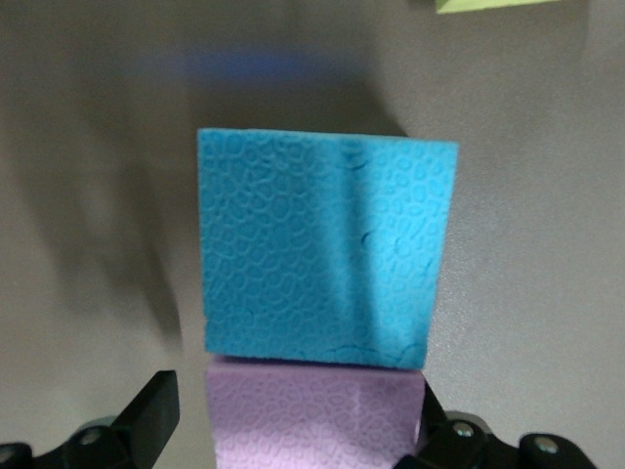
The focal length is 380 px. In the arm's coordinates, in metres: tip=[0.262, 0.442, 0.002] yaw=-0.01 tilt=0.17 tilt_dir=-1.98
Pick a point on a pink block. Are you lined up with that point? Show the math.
Pink block: at (312, 420)
Where the gripper would land: (292, 361)
Offset right in the picture ≈ 0.014 m
Offset up in the picture ≈ 0.022 m (as if seen from straight overhead; perspective puts the point's pixel below the landing spot)
Picture right, in the arm's axes = (cos(yaw), sin(yaw)) = (cos(-0.01), sin(-0.01)) = (1.000, -0.010)
Picture up, in the arm's axes = (-sin(yaw), cos(yaw)) = (0.010, 1.000)
Move = offset right × picture right + offset up × picture up = 0.014 × (1.000, -0.010) + 0.022 × (0.010, 1.000) = (0.014, 0.022) m
New position = tip + move = (0.262, 0.442) + (0.014, 0.022) = (0.276, 0.464) m
Length of the move = √(0.014² + 0.022²) = 0.026 m
Lined up (within 0.02 m)? 0.026 ≥ 0.02, so no
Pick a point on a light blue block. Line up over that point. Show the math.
Light blue block: at (327, 254)
Where the gripper would land: (292, 361)
Offset right in the picture ≈ 0.018 m
Offset up in the picture ≈ 0.071 m
Picture right, in the arm's axes = (cos(yaw), sin(yaw)) = (cos(-0.01), sin(-0.01)) = (1.000, -0.010)
Picture up, in the arm's axes = (-sin(yaw), cos(yaw)) = (0.010, 1.000)
Move = offset right × picture right + offset up × picture up = 0.018 × (1.000, -0.010) + 0.071 × (0.010, 1.000) = (0.019, 0.071) m
New position = tip + move = (0.262, 0.442) + (0.019, 0.071) = (0.281, 0.513) m
Length of the move = √(0.019² + 0.071²) = 0.073 m
Lined up to begin with (within 0.02 m)? 0.073 ≥ 0.02, so no
